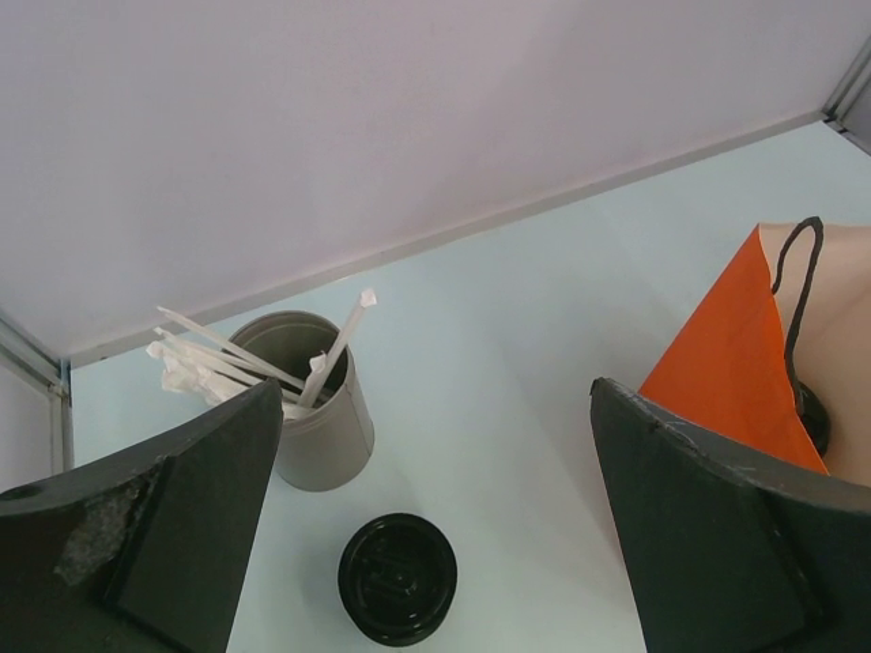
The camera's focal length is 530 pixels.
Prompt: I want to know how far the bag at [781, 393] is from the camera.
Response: 27.6cm.

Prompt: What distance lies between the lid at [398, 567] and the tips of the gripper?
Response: 31.8cm.

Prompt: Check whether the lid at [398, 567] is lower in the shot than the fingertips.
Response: Yes.

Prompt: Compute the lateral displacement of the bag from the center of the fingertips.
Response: 18.1cm right.

